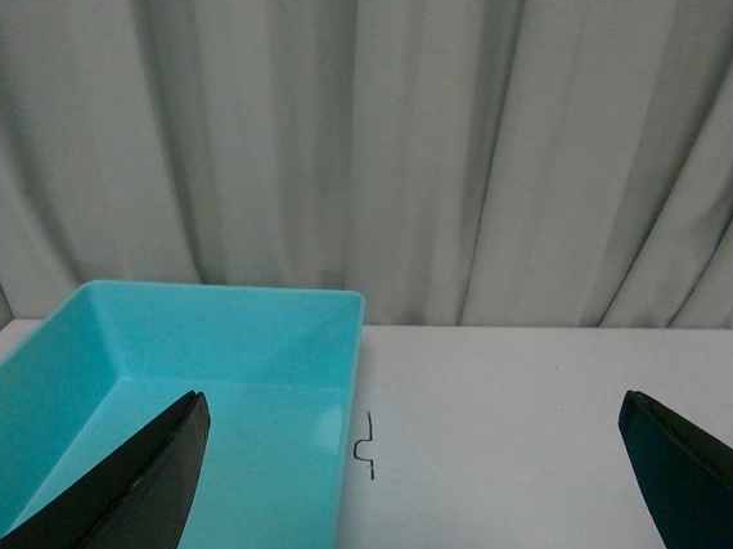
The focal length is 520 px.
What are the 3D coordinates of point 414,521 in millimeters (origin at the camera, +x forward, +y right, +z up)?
(361, 35, -176)

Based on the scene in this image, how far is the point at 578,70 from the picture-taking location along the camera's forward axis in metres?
0.42

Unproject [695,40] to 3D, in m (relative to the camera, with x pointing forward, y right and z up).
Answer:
(0.425, 0.269, 0.191)

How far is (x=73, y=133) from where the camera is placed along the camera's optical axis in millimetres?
457

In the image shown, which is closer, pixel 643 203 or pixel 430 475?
pixel 430 475

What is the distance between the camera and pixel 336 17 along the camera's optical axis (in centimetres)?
41.3

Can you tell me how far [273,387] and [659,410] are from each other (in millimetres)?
415

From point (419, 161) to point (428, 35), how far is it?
0.342 feet

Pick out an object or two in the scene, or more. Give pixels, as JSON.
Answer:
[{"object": "turquoise bin", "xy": [334, 395]}]

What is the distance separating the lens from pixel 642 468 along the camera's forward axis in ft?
0.31

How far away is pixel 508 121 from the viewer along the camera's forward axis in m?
0.44

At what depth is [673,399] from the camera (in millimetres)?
479

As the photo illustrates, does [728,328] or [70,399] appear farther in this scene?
[728,328]

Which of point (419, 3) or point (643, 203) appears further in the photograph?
point (643, 203)

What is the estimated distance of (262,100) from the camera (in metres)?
0.43

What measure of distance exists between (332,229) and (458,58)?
0.20m

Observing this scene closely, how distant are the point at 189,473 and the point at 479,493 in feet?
1.12

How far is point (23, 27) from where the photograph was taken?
412 mm
